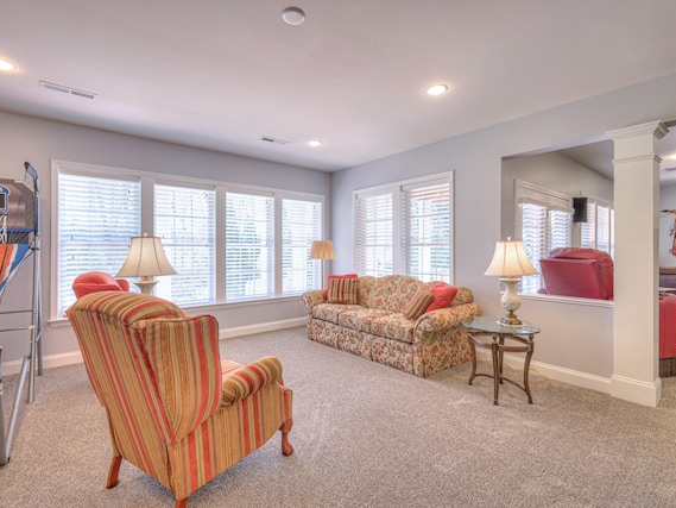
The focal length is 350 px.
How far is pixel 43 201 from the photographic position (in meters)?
3.66

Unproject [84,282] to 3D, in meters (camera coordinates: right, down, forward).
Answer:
(-2.17, 0.24, 2.94)

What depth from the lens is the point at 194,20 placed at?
211 centimetres

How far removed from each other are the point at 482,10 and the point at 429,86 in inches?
37.3

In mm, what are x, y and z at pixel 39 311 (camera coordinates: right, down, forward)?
(-2876, 550, 3311)

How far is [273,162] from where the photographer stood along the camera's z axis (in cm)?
549

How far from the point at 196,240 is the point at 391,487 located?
3953 mm

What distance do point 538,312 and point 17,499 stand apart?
4182mm

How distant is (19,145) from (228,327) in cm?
313

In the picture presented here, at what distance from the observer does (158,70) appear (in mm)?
2704

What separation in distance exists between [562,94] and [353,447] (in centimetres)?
341

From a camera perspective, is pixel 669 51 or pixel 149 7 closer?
pixel 149 7

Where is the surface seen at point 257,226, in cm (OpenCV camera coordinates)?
(-126, -42, 538)

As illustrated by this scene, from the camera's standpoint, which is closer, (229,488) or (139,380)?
(139,380)

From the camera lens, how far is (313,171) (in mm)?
6006

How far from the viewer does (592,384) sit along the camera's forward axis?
322cm

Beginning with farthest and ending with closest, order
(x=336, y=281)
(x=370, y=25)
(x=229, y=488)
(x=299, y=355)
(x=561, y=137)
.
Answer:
(x=336, y=281)
(x=299, y=355)
(x=561, y=137)
(x=370, y=25)
(x=229, y=488)

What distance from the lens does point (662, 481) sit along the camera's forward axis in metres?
1.92

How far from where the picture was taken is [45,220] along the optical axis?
3686 mm

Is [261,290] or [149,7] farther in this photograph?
[261,290]

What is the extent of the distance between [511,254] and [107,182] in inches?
176

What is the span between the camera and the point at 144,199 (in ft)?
14.1

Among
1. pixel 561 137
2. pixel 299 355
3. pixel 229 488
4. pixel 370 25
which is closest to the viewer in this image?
pixel 229 488
